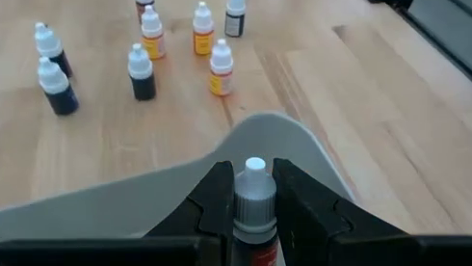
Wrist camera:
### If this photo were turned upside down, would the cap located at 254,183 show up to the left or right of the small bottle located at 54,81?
Left.

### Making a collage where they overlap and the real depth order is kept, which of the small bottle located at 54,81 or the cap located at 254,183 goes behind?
The small bottle.

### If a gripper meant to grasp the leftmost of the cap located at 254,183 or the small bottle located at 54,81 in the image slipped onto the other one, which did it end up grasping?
The cap.

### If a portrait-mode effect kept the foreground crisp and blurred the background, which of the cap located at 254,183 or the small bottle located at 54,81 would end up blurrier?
The small bottle.

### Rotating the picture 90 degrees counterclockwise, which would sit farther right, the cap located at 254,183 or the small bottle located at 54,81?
The cap.

